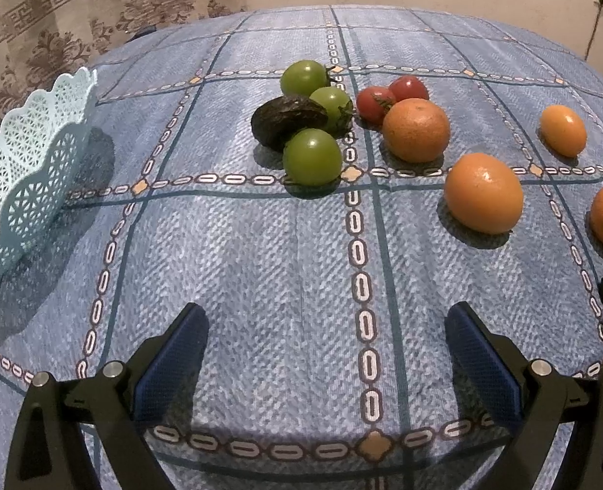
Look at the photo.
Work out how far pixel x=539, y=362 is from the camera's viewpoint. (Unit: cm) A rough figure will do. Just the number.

6

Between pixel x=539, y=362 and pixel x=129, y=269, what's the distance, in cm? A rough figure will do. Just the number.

17

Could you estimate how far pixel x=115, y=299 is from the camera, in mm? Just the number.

125

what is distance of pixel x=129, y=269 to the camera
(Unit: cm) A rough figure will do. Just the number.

13

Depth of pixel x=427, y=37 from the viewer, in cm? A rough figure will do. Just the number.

26

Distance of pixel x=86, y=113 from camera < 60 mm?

no

